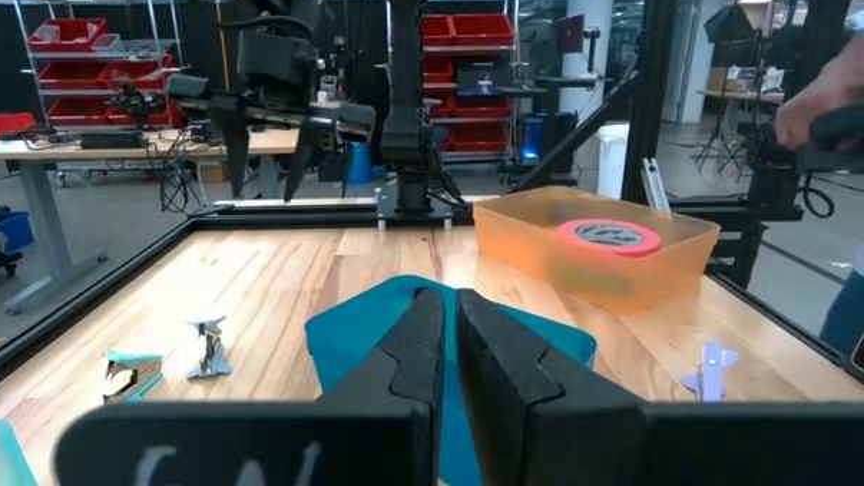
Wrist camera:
Relative to my gripper, is the stapler at (142, 364) on the left or the right? Answer in a sentence. Answer: Compared with the jaws, the stapler at (142, 364) is off to the left.
wrist cam: the stapler at (142, 364) above or below the jaws' center line, how far
I need it in centimeters. Answer in a sentence. Answer: The up/down move of the end effector in its own frame that lines it up with the stapler at (142, 364) is 19.1 cm down.
